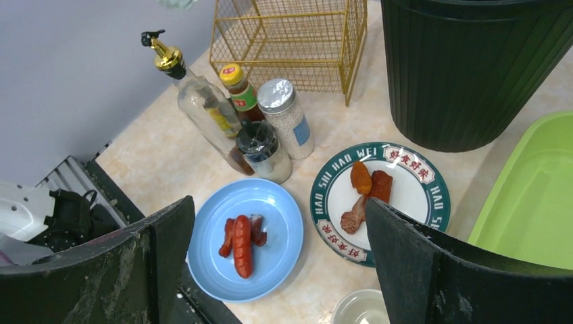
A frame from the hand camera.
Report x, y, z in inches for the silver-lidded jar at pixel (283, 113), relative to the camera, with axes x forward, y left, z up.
(16.7, 0.2, 2.9)
